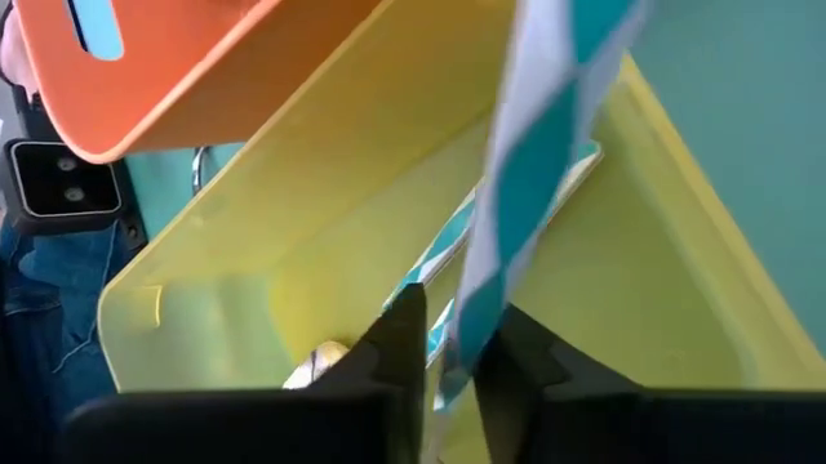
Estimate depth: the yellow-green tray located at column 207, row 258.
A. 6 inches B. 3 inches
A.
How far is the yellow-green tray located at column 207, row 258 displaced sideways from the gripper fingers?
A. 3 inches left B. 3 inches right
A.
